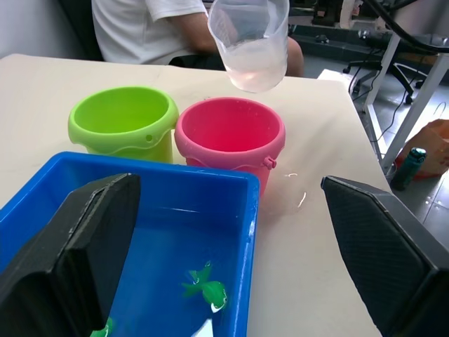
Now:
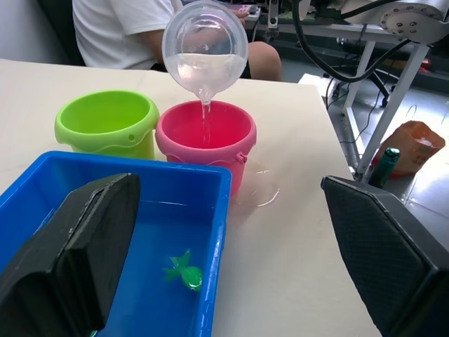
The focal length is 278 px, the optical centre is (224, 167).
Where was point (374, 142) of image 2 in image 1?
[398, 142]
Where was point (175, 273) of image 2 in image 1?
[195, 289]
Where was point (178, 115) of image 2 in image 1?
[199, 114]
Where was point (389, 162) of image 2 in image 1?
[414, 163]
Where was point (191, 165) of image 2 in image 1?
[214, 170]
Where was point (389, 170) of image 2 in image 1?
[413, 171]
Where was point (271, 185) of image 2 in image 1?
[298, 191]
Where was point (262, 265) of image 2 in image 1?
[291, 281]
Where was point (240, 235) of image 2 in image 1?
[265, 246]
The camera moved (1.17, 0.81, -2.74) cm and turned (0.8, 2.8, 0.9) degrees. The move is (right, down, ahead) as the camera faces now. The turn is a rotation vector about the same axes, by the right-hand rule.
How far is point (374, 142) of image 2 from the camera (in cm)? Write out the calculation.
Match in image 1: (398, 142)
Lens distortion: small
Corrected for the turn = (398, 142) rotated by (-0.8, -2.8, -0.9) degrees = (379, 144)
Shift in x = 379 − 374 = 5 px, too small to triangulate
Depth ≈ 138.0 cm
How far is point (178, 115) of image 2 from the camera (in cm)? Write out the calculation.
Match in image 1: (199, 114)
Lens distortion: small
Corrected for the turn = (199, 114) rotated by (-0.8, -2.8, -0.9) degrees = (185, 118)
Shift in x = 185 − 178 = 7 px, too small to triangulate
Depth ≈ 34.3 cm
